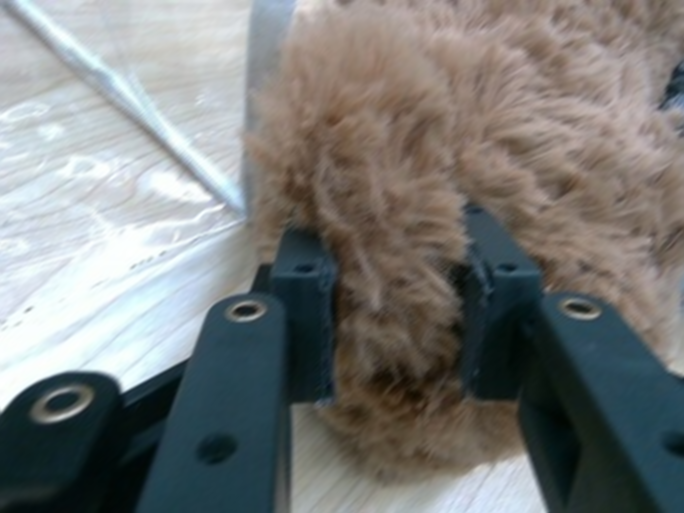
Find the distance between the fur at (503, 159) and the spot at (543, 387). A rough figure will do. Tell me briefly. Straight line: 5 centimetres.
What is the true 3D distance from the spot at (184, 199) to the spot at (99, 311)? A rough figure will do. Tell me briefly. approx 6 centimetres
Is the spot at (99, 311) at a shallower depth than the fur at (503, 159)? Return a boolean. False
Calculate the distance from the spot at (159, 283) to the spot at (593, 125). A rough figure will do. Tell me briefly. approx 14 centimetres
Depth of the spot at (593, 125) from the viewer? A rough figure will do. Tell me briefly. Estimated at 12 centimetres.
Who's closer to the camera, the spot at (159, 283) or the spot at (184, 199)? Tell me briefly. The spot at (159, 283) is nearer.
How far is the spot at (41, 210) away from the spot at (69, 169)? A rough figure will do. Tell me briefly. About 2 centimetres.
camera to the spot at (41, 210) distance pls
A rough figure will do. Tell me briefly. Around 17 centimetres.
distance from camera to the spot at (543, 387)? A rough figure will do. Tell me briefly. Approximately 8 centimetres.
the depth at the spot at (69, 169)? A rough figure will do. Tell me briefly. That's 18 centimetres.
